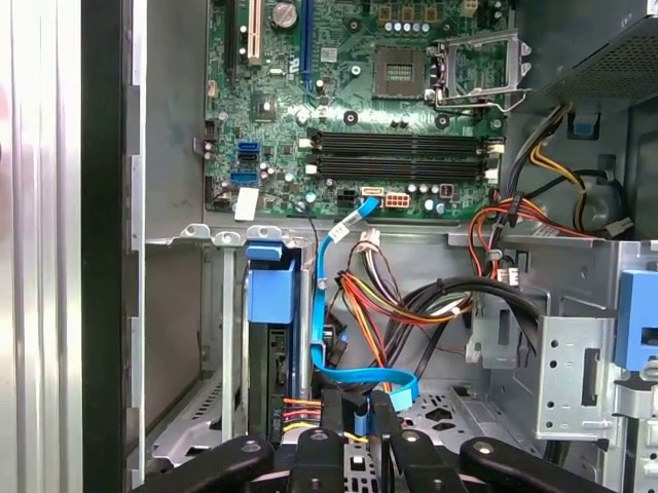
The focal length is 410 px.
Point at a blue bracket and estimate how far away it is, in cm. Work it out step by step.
Position in the image: (635, 346)
Opposite edges: (636, 270), (636, 370)
Size in the image = 370 - 270 = 100 px
Actual size ≈ 4.6 cm
Depth = focal length * actual size / size in the image = 410 * 4.6 / 100 = 18.9 cm
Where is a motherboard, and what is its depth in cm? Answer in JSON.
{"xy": [327, 118], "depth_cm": 33.1}
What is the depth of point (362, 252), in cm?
33.5
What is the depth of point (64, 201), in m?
0.358
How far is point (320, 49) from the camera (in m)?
0.329
